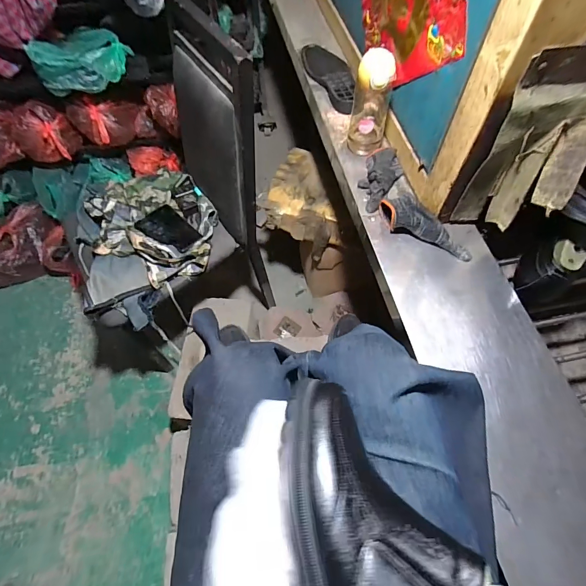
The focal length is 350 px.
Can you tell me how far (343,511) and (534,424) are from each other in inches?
15.01

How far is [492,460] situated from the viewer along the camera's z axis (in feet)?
1.58

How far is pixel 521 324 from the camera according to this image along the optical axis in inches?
23.17

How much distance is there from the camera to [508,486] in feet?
1.54

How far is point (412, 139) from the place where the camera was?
2.280 feet

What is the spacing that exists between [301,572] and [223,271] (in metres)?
1.26

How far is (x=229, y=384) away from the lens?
0.41m

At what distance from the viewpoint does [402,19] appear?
64.0 centimetres

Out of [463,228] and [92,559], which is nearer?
[463,228]

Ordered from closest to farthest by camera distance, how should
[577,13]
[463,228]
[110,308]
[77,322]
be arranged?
1. [577,13]
2. [463,228]
3. [110,308]
4. [77,322]

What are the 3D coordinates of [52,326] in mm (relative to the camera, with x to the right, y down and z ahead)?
(-920, 129, 1355)

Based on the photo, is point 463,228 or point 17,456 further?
point 17,456

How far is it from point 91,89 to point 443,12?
105.2cm

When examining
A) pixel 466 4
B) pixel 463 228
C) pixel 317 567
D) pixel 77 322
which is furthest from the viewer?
pixel 77 322

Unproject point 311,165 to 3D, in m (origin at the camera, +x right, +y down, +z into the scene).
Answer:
(0.059, -0.414, 1.154)

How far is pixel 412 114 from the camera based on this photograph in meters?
0.68

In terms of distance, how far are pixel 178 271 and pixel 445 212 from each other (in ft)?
2.13

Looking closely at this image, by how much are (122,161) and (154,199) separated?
1.835 feet

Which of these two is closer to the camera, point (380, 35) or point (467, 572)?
point (467, 572)

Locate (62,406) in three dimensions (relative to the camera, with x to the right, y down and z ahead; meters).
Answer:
(-0.789, 0.387, 1.216)

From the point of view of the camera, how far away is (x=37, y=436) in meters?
1.17

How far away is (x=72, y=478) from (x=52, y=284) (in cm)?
74.1

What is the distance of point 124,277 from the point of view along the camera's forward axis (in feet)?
2.95
